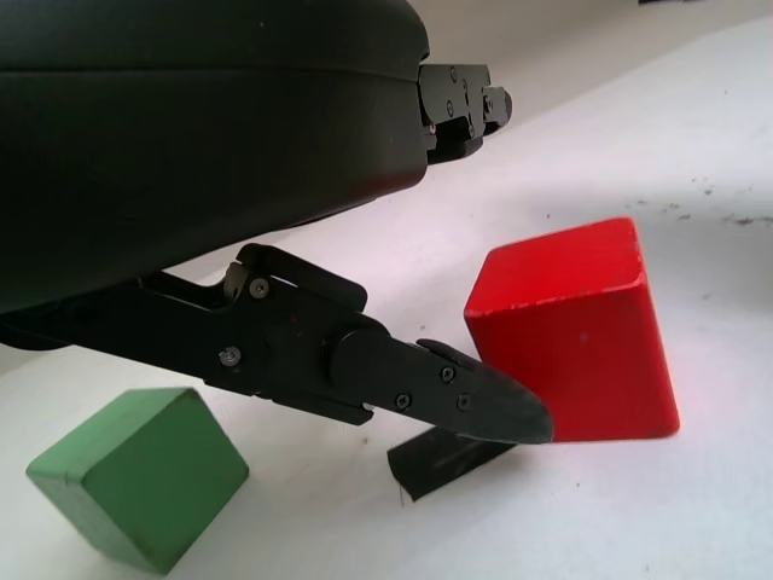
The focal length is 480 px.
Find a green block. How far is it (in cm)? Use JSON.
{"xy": [139, 477], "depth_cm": 14.4}
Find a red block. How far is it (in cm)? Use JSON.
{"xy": [574, 328], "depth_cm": 11.6}
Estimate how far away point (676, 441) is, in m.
0.120
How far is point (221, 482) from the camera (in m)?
0.168
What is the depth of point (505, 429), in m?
0.109
